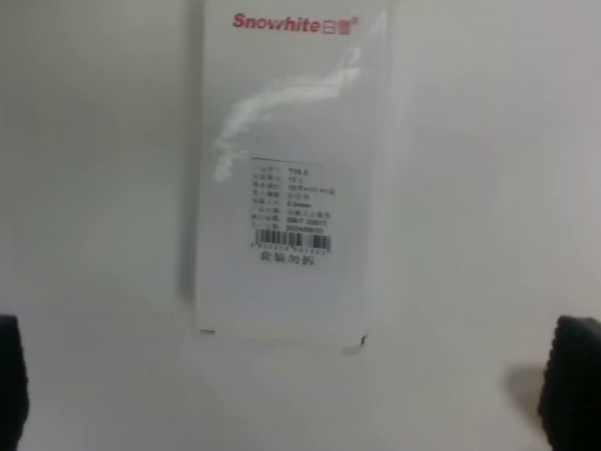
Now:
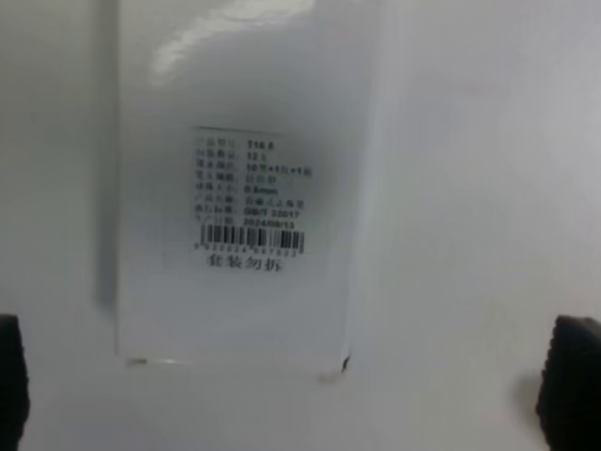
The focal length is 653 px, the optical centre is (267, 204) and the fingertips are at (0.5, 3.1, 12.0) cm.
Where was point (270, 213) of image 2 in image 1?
[305, 221]
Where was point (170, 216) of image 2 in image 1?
[233, 222]
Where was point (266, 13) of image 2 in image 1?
[304, 79]
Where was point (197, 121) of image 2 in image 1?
[254, 152]
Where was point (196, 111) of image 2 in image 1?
[253, 146]
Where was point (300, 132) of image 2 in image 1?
[327, 162]
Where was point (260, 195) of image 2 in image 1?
[298, 208]
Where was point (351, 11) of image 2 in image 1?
[363, 79]
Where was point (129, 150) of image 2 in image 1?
[206, 173]
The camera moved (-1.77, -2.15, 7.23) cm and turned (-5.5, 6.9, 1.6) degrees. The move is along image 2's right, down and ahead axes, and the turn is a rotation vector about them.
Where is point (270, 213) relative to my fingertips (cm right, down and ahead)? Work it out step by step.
Same point in image 1: (305, 221)
Lens distortion: small
With the camera's turn undone = (305, 221) rotated by (5.5, -6.9, -1.6) degrees = (226, 158)
Parallax in y = 158 − 213 = -55 px
Pixels from centre = 158 − 204 = -46 px
Depth = (focal length × move down − pixels from centre × move ahead) ÷ parallax = (653 × (-2.15) − (-46) × 7.23) ÷ (-55) = (-1403.95 − (-332.58)) ÷ (-55) = -1071.37 ÷ (-55) = 19.5 cm
Right of the camera = (x − centre x) × depth ÷ focal length = (270 − 267) × 19.5 ÷ 653 = 0.1 cm
Down from the camera = (y − centre y) × depth ÷ focal length = (213 − 204) × 19.5 ÷ 653 = 0.3 cm
From the fingertips = (right, down, depth) − fingertips = (0.1, 0.3, 19.5) − (0.5, 3.1, 12.0) = (-0.4, -2.8, 7.5) cm
Between the fingers? no
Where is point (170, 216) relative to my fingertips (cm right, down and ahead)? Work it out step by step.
Same point in image 1: (233, 222)
Lens distortion: small
With the camera's turn undone = (233, 222) rotated by (5.5, -6.9, -1.6) degrees = (153, 161)
Parallax in y = 161 − 216 = -55 px
Pixels from centre = 161 − 204 = -43 px
Depth = (focal length × move down − pixels from centre × move ahead) ÷ parallax = (653 × (-2.15) − (-43) × 7.23) ÷ (-55) = (-1403.95 − (-310.89)) ÷ (-55) = -1093.06 ÷ (-55) = 19.9 cm
Right of the camera = (x − centre x) × depth ÷ focal length = (170 − 267) × 19.9 ÷ 653 = -3.0 cm
Down from the camera = (y − centre y) × depth ÷ focal length = (216 − 204) × 19.9 ÷ 653 = 0.4 cm
From the fingertips = (right, down, depth) − fingertips = (-3.0, 0.4, 19.9) − (0.5, 3.1, 12.0) = (-3.5, -2.7, 7.9) cm
Between the fingers? no
